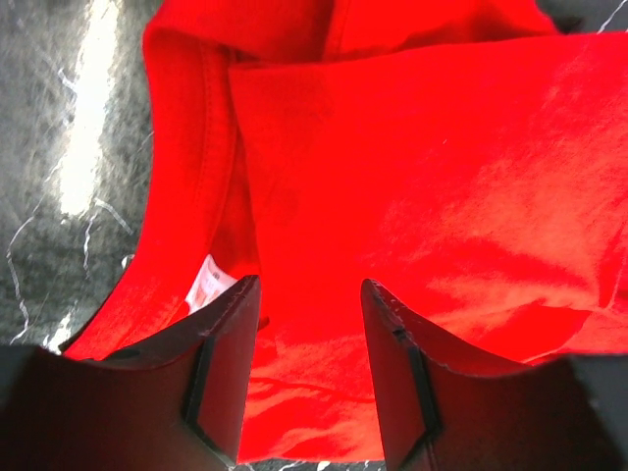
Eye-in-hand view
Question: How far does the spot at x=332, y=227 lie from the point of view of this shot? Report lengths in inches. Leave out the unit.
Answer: 6

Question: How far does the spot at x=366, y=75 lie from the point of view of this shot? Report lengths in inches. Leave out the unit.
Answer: 4

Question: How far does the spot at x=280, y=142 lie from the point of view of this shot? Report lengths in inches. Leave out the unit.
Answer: 5

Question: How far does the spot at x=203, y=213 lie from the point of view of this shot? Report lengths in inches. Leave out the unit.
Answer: 5

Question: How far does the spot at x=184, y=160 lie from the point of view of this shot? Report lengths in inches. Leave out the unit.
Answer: 5

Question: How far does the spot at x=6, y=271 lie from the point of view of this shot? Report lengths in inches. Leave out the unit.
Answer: 5

